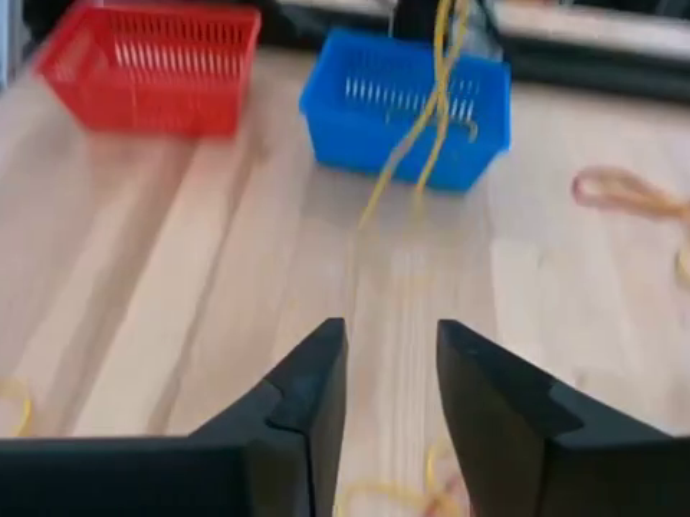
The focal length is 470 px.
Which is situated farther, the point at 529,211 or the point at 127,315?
the point at 529,211

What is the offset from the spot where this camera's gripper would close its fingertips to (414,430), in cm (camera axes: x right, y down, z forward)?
(2.8, 7.7, 15.1)

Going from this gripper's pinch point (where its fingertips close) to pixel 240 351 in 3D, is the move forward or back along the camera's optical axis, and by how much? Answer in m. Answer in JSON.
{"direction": "forward", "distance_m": 0.170}

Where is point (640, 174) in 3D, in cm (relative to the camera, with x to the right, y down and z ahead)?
(26.2, -7.5, 41.0)

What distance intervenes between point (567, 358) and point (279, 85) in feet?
1.106

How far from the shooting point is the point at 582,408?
0.219 feet

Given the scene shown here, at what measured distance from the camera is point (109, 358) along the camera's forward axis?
10.60 inches

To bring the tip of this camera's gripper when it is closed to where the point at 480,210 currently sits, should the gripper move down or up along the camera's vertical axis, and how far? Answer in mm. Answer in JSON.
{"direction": "up", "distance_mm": 57}

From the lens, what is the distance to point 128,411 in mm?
253

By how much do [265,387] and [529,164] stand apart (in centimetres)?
38.9

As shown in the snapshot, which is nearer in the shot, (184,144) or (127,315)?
(127,315)

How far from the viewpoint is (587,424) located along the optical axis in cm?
6.2

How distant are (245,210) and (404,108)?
0.593ft

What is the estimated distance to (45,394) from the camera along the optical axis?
25.4cm

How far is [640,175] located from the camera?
0.408 meters

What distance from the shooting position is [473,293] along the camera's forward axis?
31.9 centimetres

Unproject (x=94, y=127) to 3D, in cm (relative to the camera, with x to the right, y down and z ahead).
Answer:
(-20.3, -10.6, 37.7)

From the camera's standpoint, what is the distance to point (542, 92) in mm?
472

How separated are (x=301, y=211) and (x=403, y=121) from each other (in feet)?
0.458

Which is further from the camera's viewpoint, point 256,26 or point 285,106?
point 285,106

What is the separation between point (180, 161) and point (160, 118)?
0.037 meters

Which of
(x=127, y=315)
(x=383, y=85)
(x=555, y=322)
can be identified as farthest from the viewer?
(x=383, y=85)

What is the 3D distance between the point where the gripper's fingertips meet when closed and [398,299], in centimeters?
20.3

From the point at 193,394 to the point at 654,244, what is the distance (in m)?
0.352

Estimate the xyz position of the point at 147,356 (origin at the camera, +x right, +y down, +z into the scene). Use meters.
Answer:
(-0.115, 0.057, 0.272)

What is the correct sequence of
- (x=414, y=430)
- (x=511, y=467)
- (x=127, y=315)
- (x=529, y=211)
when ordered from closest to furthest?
(x=511, y=467) → (x=414, y=430) → (x=127, y=315) → (x=529, y=211)

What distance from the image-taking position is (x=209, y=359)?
0.901 ft
